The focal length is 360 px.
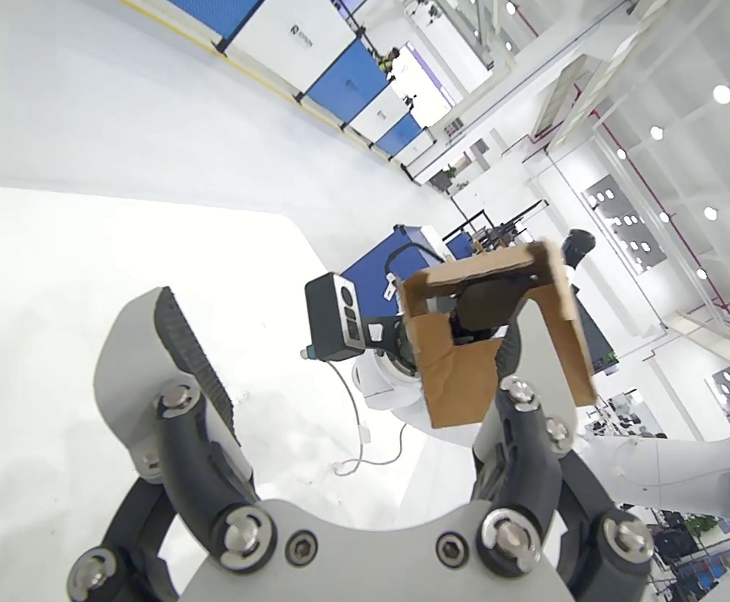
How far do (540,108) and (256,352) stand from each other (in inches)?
313.36

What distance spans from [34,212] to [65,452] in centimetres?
26.1

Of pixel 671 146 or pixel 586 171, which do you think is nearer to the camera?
pixel 671 146

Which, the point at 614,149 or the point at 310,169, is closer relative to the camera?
the point at 310,169

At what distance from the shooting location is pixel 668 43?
4.36 meters

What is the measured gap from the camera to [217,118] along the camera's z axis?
95.58 inches

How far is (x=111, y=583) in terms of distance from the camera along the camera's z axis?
0.210 ft

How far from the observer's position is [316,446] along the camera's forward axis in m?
0.50

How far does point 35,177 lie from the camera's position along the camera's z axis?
116.9 cm

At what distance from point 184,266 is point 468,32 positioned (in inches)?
279.54

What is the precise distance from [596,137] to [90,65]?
779.2 centimetres

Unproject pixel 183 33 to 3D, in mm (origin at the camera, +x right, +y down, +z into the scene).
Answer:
(-1469, -2159, 2784)

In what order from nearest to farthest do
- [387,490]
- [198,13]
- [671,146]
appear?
1. [387,490]
2. [198,13]
3. [671,146]

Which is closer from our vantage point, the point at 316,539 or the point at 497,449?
the point at 316,539

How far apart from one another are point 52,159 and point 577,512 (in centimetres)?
176.5

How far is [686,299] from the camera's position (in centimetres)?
628.9

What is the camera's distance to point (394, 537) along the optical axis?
0.199 feet

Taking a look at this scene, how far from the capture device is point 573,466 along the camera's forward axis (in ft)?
0.28

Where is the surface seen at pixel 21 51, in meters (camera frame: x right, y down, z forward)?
(-1.444, -1.049, 1.386)

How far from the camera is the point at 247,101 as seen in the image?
3.06 metres

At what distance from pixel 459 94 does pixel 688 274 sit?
545.4 centimetres

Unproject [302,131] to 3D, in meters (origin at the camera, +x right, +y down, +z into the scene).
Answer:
(-0.667, -1.798, 3.748)

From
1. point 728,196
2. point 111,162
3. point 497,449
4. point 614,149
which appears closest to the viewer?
point 497,449
